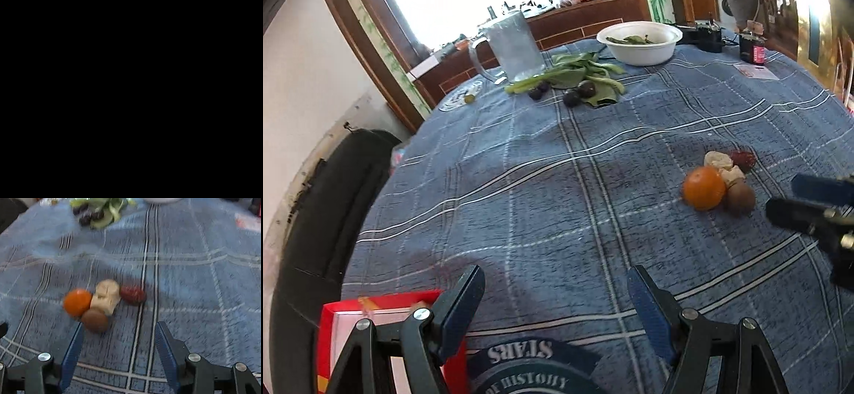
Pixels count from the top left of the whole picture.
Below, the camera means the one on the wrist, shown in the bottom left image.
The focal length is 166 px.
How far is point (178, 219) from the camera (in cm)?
25.8
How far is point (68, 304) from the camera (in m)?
0.167
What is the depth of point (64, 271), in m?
0.227
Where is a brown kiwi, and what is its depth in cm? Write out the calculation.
Location: (94, 320)
Endpoints: (85, 311), (105, 331)
Span in the image = √((105 − 85)² + (331 − 311)²) = 28 px
True span ≈ 2.7 cm
Distance from the camera = focal length × true span / span in the image = 166 × 2.7 / 28 = 16.0 cm
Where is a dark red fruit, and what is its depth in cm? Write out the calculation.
Location: (133, 295)
Endpoints: (120, 295), (146, 295)
Span in the image = 146 − 120 = 26 px
True span ≈ 2.8 cm
Distance from the camera = focal length × true span / span in the image = 166 × 2.8 / 26 = 17.9 cm
